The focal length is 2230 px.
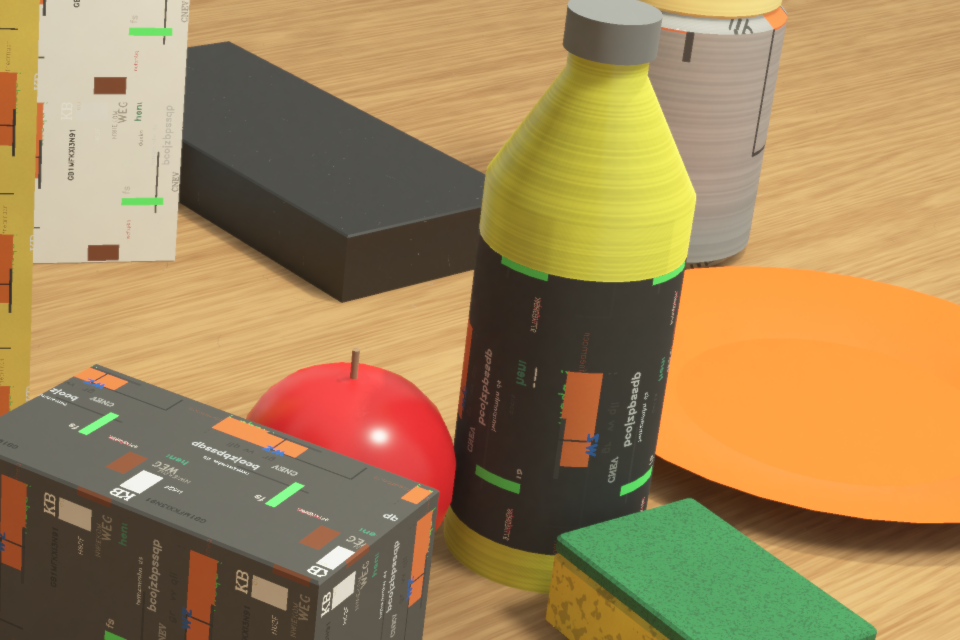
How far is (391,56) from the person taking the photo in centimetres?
124.2

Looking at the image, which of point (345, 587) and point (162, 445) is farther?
point (162, 445)

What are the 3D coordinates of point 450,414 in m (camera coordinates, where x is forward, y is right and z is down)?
(0.859, -0.011, 0.036)

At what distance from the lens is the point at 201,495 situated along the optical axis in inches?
24.54

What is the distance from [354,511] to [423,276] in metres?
0.349

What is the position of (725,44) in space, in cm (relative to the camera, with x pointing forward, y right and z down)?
(96.2, 10.6, -11.9)

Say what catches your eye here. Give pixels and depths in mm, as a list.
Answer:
- bottle (571,306): 704 mm
- plate (817,392): 903 mm

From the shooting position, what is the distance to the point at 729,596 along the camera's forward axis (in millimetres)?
695

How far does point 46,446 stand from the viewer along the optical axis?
639 millimetres

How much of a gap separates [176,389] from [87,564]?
229mm

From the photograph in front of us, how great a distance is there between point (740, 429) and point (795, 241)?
214 millimetres

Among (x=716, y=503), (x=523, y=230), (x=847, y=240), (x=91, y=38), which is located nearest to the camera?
(x=523, y=230)

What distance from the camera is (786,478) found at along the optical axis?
0.820 meters

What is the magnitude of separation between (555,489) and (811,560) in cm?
11.2

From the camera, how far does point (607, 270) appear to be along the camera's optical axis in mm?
699

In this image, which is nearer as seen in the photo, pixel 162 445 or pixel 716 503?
pixel 162 445

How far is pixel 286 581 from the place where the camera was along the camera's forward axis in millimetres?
594

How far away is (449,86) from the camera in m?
1.206
